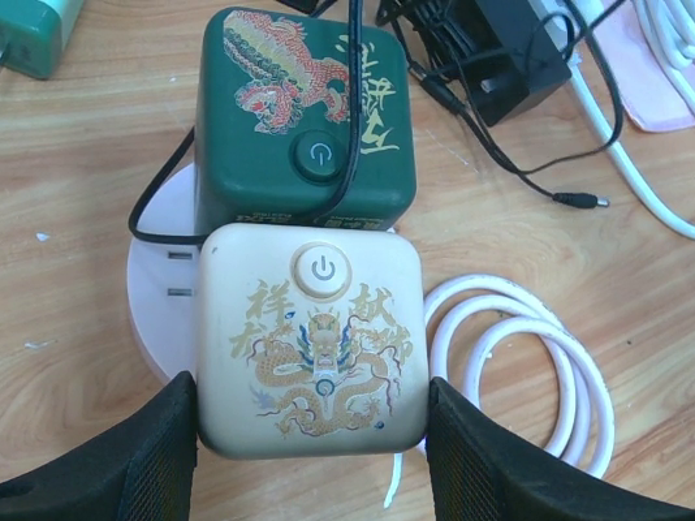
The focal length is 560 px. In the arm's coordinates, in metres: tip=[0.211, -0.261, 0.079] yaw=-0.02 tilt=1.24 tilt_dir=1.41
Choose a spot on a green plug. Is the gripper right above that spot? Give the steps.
Green plug: at (11, 31)
Where the gripper would land: (319, 388)
Offset right in the picture ≈ -0.102 m
Offset up in the picture ≈ 0.124 m
Picture right, in the arm's axes = (cos(yaw), sin(yaw)) = (cos(-0.02), sin(-0.02)) = (1.000, -0.020)
Picture up, in the arm's axes = (-sin(yaw), cos(yaw)) = (0.020, 1.000)
Move = offset right × picture right + offset up × picture up = -0.102 × (1.000, -0.020) + 0.124 × (0.020, 1.000) = (-0.100, 0.126) m
New position = tip + move = (0.211, -0.261) + (-0.100, 0.126) = (0.111, -0.135) m
Length of the move = √((-0.100)² + 0.126²) = 0.161 m
Lined up (within 0.02 m)? 0.161 ≥ 0.02, so no
